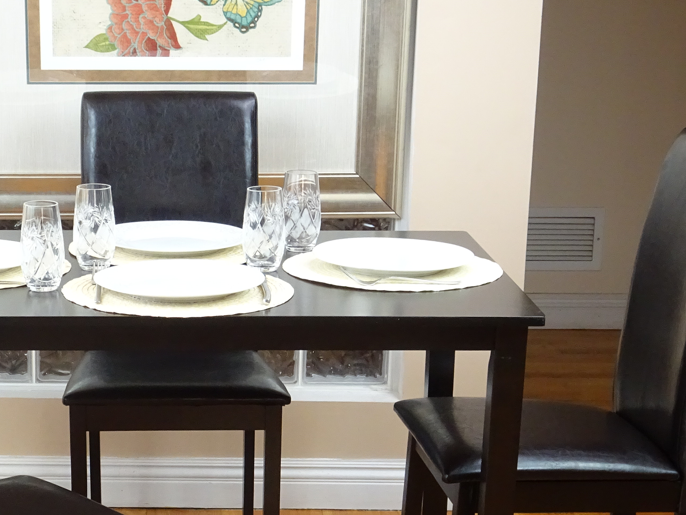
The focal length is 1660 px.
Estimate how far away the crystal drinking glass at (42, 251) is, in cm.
266.3
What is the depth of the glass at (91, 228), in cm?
280.6
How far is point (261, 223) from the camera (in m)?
2.769
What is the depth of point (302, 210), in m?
2.928
